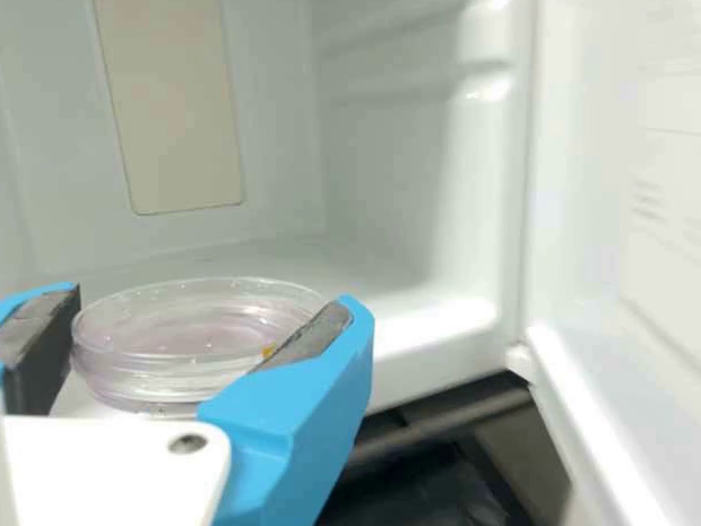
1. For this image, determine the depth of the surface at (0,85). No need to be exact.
It's 39 centimetres away.
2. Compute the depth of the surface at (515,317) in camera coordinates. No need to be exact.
Close to 31 centimetres.
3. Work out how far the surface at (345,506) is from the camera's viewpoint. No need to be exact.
Looks like 28 centimetres.
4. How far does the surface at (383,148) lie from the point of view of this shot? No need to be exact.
Estimated at 40 centimetres.
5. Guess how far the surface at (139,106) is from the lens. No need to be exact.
Roughly 44 centimetres.
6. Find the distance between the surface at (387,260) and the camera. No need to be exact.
It's about 42 centimetres away.
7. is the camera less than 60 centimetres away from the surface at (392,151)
yes
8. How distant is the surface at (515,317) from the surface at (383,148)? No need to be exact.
Somewhere around 17 centimetres.
